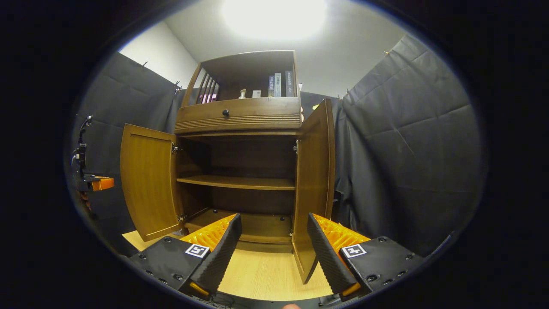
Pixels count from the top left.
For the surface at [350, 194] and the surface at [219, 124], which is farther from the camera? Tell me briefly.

the surface at [350, 194]

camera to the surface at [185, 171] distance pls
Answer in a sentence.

The depth is 56.9 centimeters.

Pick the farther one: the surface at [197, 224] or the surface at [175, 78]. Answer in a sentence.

The surface at [175, 78] is more distant.

